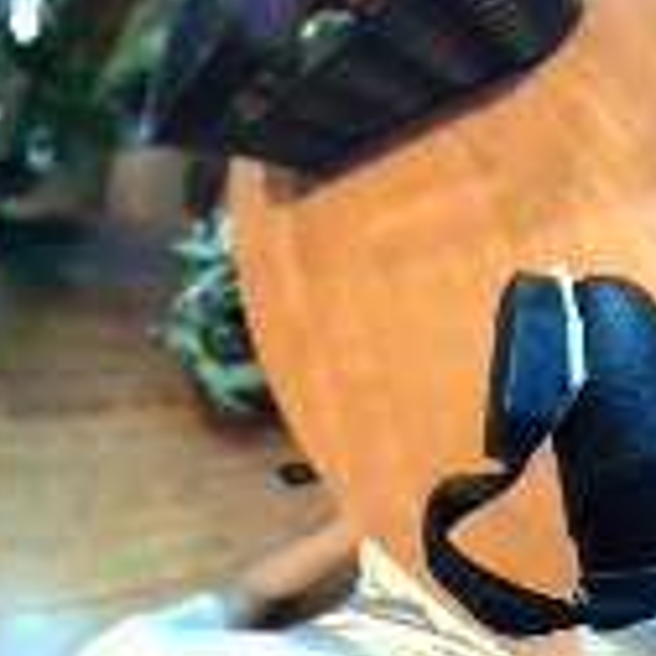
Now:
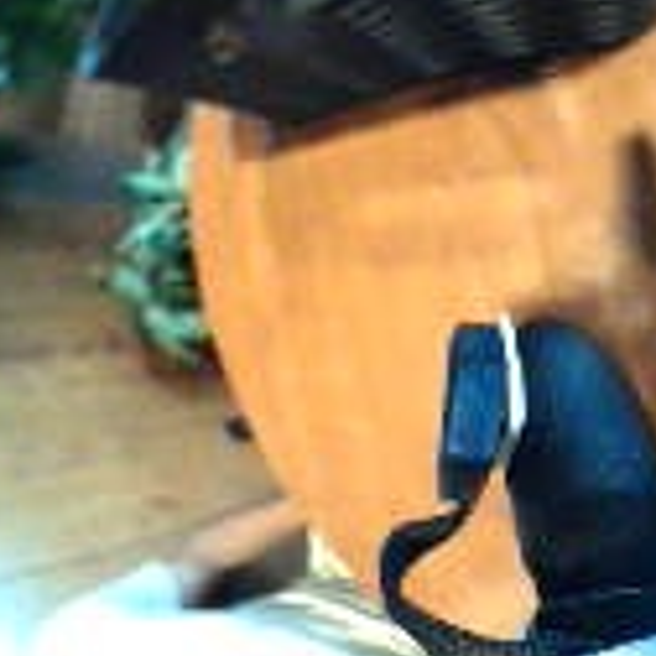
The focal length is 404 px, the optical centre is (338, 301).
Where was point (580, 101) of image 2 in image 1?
[522, 112]
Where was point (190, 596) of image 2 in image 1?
[237, 619]
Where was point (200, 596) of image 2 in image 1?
[249, 620]
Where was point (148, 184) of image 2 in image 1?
[195, 251]
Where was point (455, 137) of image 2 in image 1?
[434, 158]
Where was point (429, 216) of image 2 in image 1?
[422, 223]
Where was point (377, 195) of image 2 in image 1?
[382, 214]
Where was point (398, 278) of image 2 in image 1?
[403, 277]
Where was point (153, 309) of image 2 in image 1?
[206, 363]
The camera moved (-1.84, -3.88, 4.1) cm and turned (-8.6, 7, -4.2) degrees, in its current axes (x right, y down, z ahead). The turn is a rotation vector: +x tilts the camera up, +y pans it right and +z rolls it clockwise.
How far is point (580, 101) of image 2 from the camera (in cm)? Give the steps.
In image 1: (522, 112)
Lens distortion: too large to triangulate
Depth ≈ 14.6 cm
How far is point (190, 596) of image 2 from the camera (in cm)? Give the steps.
In image 1: (237, 619)
Lens distortion: too large to triangulate
Depth ≈ 43.2 cm
